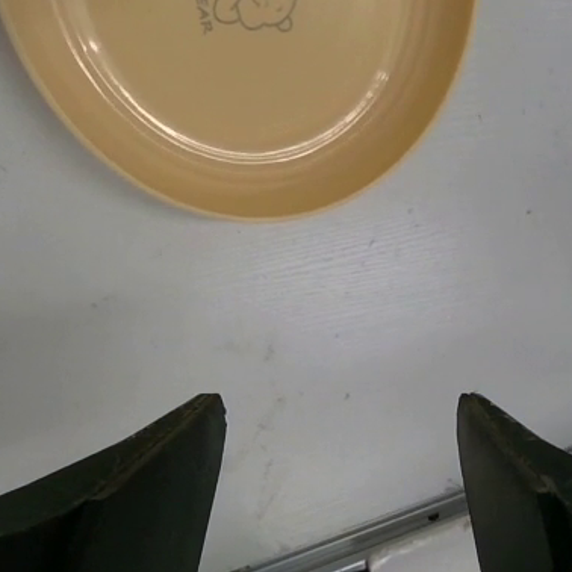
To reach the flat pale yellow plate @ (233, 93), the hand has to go left.
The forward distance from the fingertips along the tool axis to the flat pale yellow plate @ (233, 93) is 171 millimetres.
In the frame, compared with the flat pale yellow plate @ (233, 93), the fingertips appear lower.
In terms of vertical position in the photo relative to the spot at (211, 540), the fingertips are further up.
